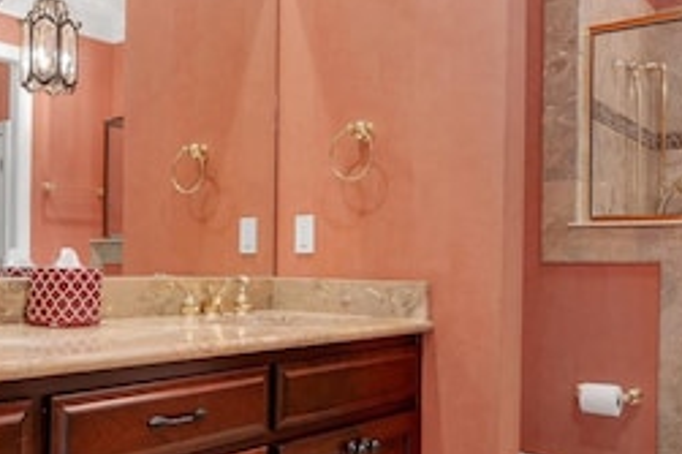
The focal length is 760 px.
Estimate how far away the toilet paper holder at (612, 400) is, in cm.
267.6
